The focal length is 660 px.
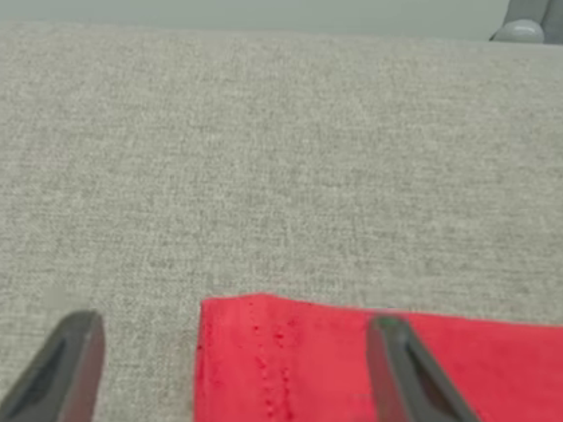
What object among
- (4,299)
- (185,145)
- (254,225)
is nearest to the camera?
(4,299)

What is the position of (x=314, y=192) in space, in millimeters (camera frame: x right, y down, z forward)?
(9, -5, 182)

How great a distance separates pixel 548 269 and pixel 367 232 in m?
0.044

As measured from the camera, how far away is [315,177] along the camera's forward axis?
187 millimetres

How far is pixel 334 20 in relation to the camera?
1.817 ft

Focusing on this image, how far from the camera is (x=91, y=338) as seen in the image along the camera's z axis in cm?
9.3

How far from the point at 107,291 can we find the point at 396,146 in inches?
3.87

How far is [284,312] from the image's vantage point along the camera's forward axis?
0.144m

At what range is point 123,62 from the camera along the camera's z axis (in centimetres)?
23.6

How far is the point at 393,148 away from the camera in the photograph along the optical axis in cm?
20.1

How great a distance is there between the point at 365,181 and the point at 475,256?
1.48 inches

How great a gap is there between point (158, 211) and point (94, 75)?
0.259 ft

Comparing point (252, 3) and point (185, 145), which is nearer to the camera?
point (185, 145)

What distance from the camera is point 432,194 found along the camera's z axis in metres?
0.184

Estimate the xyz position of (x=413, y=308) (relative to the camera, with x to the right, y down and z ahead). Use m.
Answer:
(0.031, 0.022, 0.151)

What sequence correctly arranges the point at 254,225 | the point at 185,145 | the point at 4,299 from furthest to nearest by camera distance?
the point at 185,145 > the point at 254,225 > the point at 4,299

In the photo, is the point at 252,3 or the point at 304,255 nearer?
the point at 304,255

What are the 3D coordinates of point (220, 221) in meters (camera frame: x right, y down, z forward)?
(-0.015, 0.003, 0.170)

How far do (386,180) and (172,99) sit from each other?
7.6 centimetres

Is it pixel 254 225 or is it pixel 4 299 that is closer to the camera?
pixel 4 299

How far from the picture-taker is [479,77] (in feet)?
0.786

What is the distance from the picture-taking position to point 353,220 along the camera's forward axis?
173 mm
